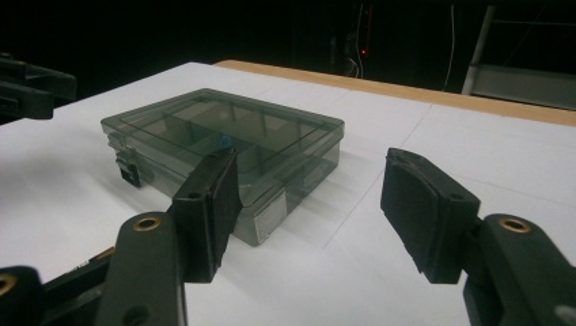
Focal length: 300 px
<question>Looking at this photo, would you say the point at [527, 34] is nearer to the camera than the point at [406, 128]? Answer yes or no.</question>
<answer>No</answer>
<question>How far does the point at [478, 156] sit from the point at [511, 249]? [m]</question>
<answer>0.270m</answer>
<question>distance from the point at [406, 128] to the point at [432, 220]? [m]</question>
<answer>0.291m</answer>
